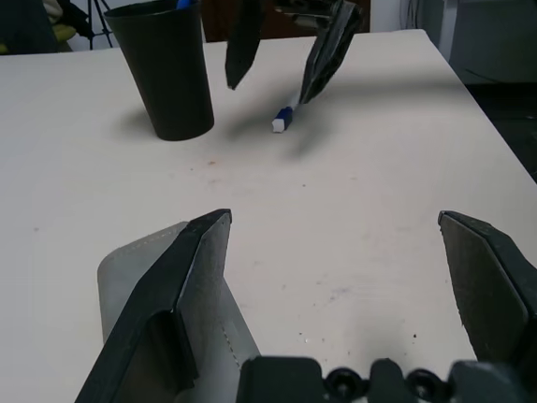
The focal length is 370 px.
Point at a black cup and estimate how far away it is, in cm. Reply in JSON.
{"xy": [159, 35], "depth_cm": 29.3}
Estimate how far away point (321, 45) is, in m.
0.275
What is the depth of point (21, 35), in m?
1.297
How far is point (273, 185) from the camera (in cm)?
28.2
